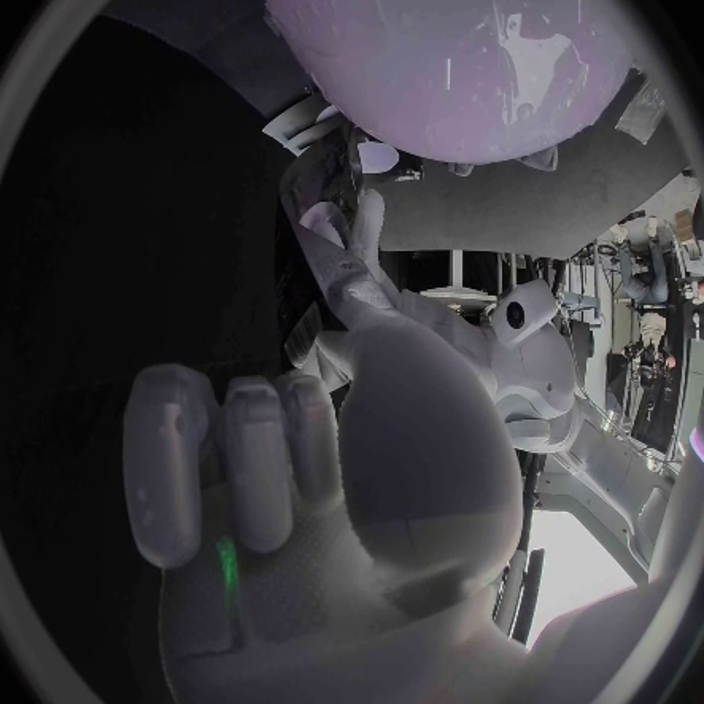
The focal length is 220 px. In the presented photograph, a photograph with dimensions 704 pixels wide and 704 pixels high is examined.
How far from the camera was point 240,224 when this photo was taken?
1.709 ft

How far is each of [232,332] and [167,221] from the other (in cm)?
29.2

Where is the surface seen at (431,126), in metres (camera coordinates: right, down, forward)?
(0.032, -0.071, 0.064)

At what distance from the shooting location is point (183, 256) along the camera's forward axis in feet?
1.263

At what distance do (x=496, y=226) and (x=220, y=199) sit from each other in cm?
69.7

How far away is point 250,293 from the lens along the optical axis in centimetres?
58.5

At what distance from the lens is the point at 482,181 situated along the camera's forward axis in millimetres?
291

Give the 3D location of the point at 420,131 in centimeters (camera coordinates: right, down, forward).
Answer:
(2.9, -7.4, 6.9)

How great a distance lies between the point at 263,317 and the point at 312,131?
1.630ft

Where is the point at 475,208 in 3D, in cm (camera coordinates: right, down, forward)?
(26.3, -24.1, 37.1)

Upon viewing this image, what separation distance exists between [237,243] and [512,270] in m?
1.454

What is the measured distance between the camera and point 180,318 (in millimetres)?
396

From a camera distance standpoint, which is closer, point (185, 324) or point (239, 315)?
point (185, 324)

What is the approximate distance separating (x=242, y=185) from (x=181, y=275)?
0.282 m

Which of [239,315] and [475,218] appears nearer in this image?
[475,218]

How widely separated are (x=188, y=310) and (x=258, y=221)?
12.24 inches

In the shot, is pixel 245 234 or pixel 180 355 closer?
pixel 180 355

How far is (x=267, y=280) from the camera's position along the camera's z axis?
642 mm

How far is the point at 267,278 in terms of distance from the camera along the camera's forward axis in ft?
2.106

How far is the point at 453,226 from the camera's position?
45.8 centimetres

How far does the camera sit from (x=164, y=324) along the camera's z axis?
361mm
